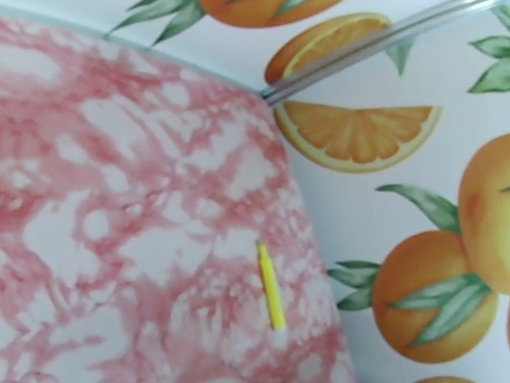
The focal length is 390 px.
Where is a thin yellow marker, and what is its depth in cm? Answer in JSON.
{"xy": [264, 260], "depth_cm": 51.2}
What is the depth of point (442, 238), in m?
0.622
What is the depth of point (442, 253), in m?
0.625
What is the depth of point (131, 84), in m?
0.412
